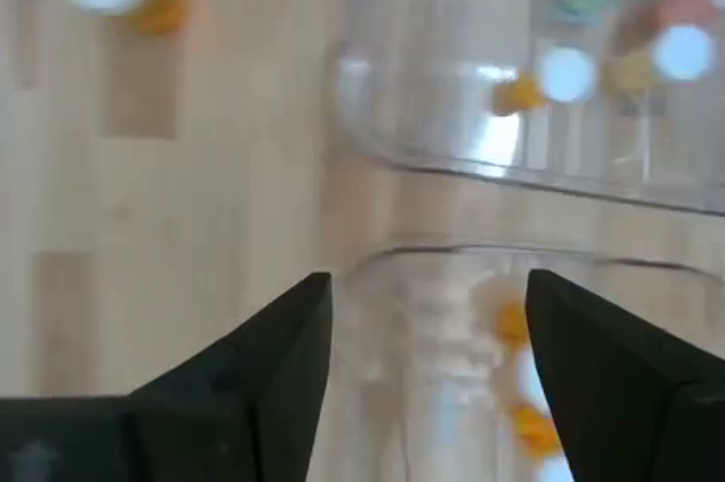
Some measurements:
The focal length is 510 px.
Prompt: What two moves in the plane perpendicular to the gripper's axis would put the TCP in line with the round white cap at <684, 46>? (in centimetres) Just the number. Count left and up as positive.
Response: (-14.3, 4.0)

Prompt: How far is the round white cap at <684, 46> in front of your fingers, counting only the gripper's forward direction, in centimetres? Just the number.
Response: 16.4

